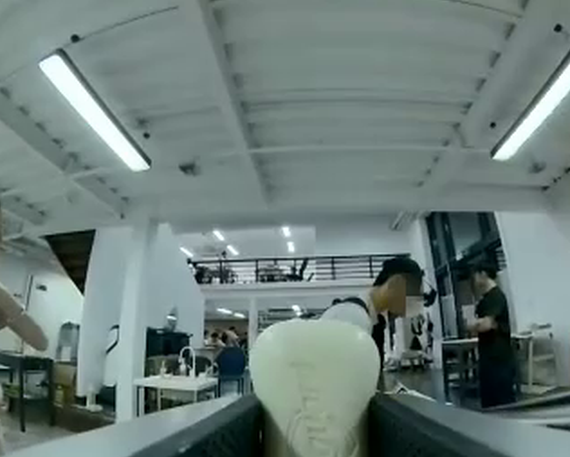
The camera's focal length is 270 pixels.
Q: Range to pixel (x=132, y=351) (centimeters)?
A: 272.8 cm
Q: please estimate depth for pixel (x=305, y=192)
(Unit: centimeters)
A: 305.2 cm
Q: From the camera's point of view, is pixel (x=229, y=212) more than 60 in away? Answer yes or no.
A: Yes
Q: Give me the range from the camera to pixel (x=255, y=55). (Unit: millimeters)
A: 1693 mm
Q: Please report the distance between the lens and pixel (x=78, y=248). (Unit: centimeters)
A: 393.0 cm
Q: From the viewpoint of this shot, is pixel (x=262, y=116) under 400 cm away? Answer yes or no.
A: Yes
